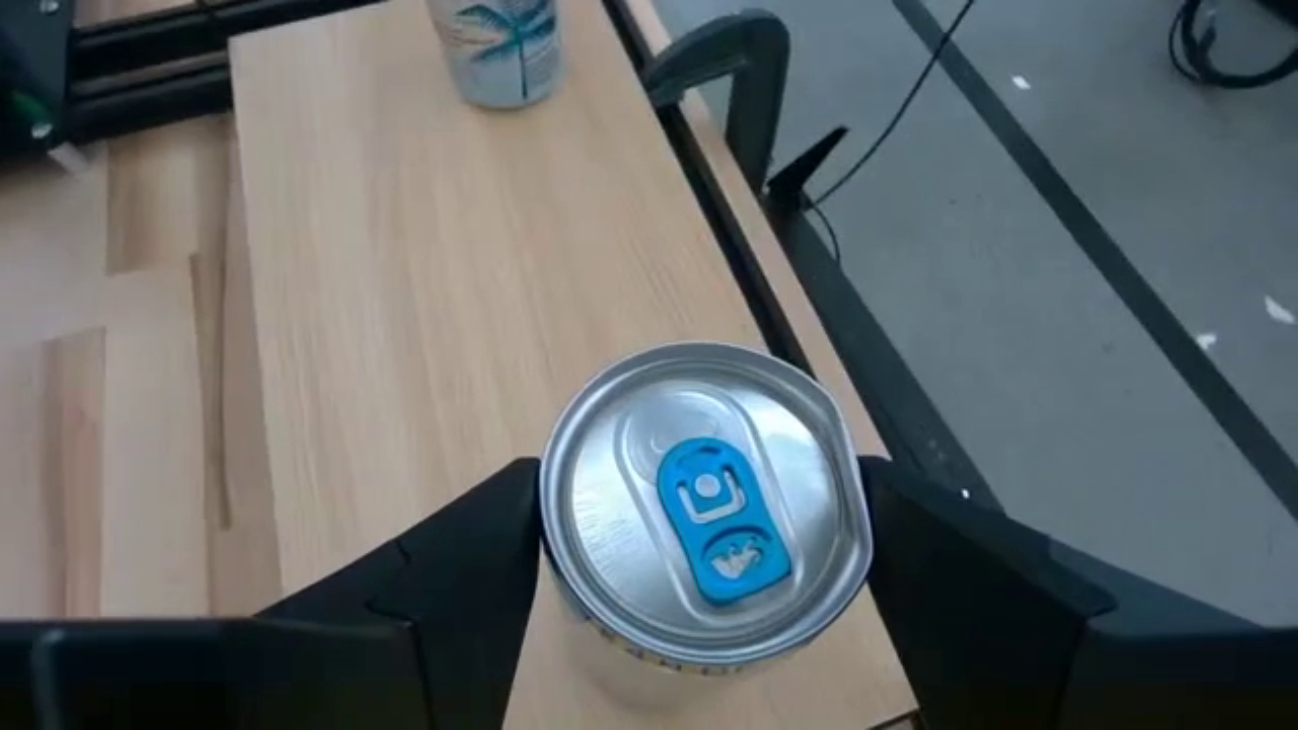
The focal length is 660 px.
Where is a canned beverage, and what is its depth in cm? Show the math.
Pixel: (704, 516)
Edges: (643, 354), (763, 662)
Apparent span = sqrt((763 - 643)^2 + (662 - 354)^2) = 331 px
Physical span: about 4.8 cm
Depth = focal length * physical span / apparent span = 660 * 4.8 / 331 = 9.6 cm
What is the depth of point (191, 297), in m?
0.332
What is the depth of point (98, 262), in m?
0.343
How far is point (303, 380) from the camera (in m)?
0.261
